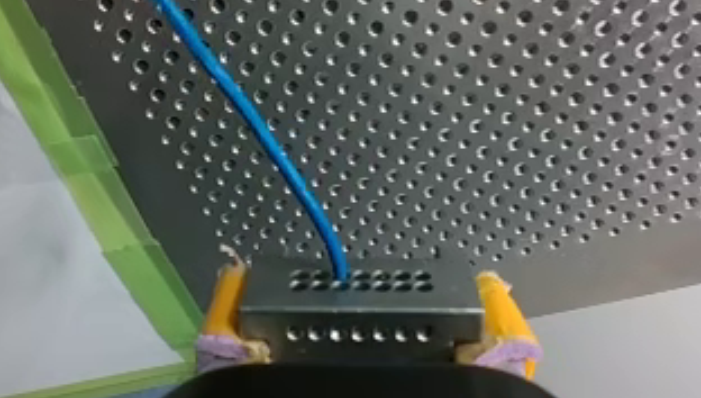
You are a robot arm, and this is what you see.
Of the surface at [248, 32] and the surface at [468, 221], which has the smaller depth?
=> the surface at [248, 32]
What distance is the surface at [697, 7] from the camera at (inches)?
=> 14.6 inches
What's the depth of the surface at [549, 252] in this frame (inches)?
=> 18.9 inches
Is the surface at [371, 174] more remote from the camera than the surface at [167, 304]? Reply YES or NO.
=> NO
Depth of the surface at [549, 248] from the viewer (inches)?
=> 18.7 inches
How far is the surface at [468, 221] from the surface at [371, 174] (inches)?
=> 3.0 inches
